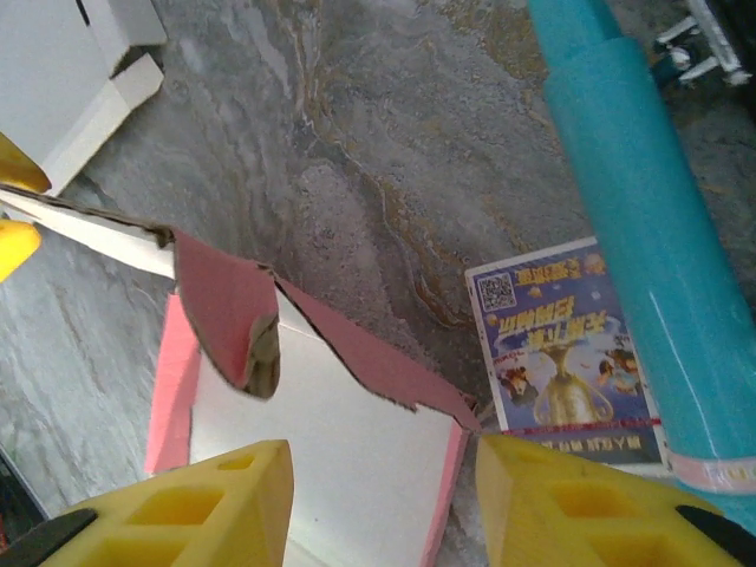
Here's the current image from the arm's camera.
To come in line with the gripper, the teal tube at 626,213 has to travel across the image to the left.
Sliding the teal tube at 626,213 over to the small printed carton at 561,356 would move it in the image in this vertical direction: down.
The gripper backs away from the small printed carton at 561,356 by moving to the left.
